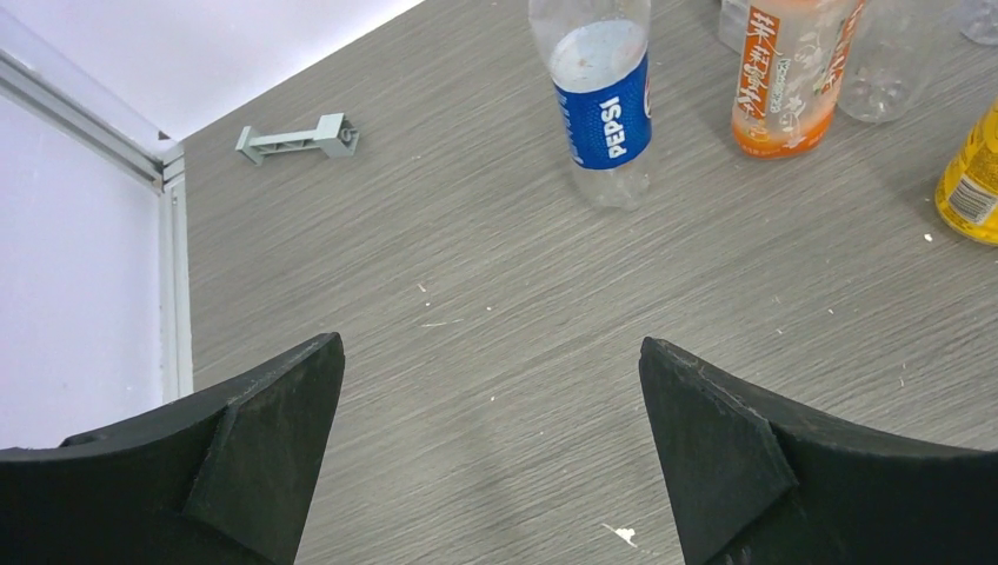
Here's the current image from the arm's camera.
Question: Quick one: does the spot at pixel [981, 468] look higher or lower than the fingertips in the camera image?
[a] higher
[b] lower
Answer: b

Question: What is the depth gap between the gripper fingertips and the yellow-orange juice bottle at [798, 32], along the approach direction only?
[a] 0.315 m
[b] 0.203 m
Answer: b

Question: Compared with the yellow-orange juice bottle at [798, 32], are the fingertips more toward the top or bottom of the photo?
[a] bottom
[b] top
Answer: a

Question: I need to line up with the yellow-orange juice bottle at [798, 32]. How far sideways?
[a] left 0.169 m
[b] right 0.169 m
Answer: b

